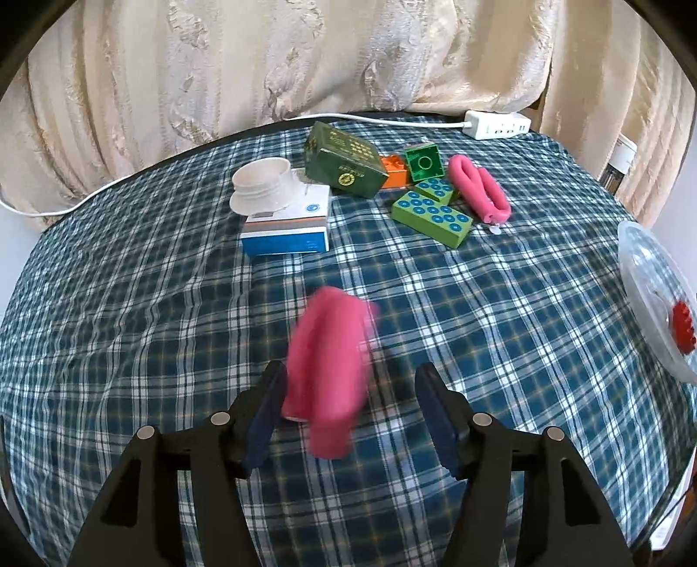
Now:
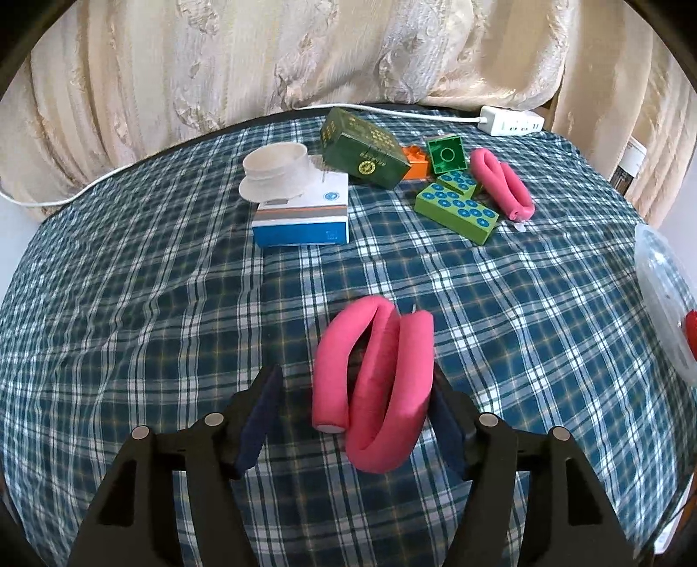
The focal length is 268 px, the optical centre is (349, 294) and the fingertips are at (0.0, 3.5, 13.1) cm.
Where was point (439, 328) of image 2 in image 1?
[409, 327]
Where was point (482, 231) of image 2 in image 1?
[453, 236]
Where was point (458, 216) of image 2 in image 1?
[432, 222]
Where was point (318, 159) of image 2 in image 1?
[302, 173]
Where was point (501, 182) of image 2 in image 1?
[477, 187]
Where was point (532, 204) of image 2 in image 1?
[509, 207]
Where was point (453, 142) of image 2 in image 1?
[430, 151]
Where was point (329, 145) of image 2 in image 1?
[311, 159]
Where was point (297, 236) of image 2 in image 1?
[281, 246]
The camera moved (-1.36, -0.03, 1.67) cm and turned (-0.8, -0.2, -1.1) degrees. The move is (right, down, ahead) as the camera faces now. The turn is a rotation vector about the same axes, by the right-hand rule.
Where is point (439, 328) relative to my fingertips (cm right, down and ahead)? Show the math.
In image 1: (409, 327)
Lens distortion: too large to triangulate
Depth by eye ≈ 14.0 cm
Right of the camera ≈ 5.0 cm
Down from the camera ≈ 1.8 cm
Offset = (right, down, depth) - fingertips = (5.0, 1.8, 14.0) - (0.0, 3.5, 13.1) = (5.0, -1.7, 0.9) cm
Would the fingertips close on that exact spot? maybe
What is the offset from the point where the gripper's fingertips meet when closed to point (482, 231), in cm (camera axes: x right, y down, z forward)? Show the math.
In image 1: (453, 236)
Lens distortion: too large to triangulate
Depth by eye ≈ 16.7 cm
Right of the camera ≈ 9.3 cm
Down from the camera ≈ -4.4 cm
Offset = (right, down, depth) - fingertips = (9.3, -4.4, 16.7) - (0.0, 3.5, 13.1) = (9.3, -7.9, 3.6) cm
Would the fingertips close on that exact spot? no
